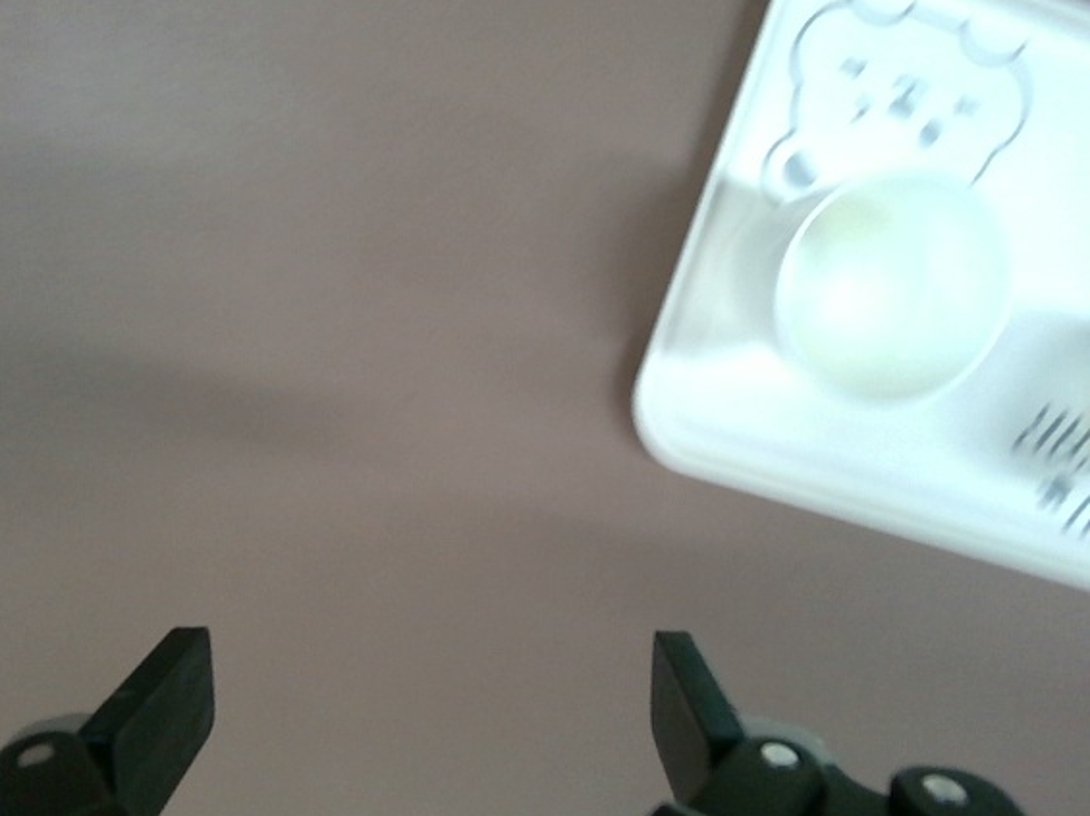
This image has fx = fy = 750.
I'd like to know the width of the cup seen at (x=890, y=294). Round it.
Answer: 4 inches
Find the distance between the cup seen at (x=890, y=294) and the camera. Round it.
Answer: 12 inches
